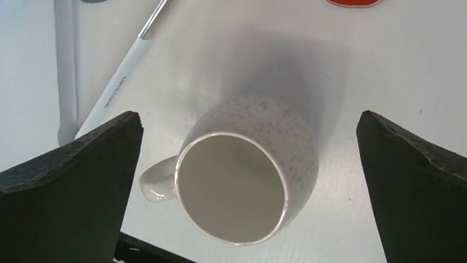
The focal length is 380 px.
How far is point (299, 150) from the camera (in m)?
0.24
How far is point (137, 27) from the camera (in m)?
0.34
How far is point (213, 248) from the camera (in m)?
0.36
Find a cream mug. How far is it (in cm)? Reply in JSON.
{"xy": [241, 173], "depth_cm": 31.1}
